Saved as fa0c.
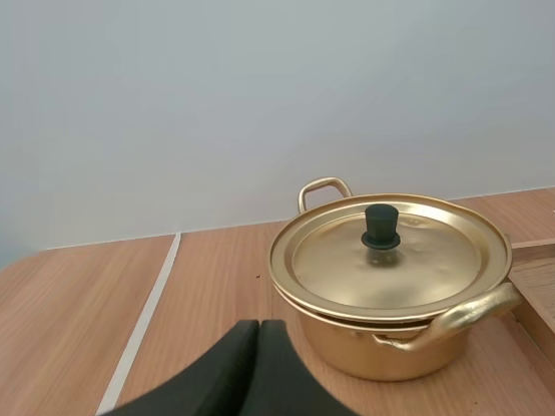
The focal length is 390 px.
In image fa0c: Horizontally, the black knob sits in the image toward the right.
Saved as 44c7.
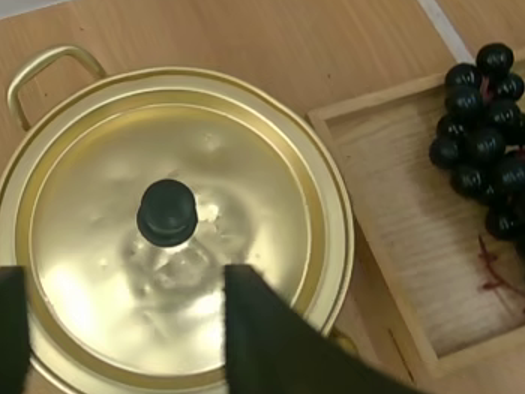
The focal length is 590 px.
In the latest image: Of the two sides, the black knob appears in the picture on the left.
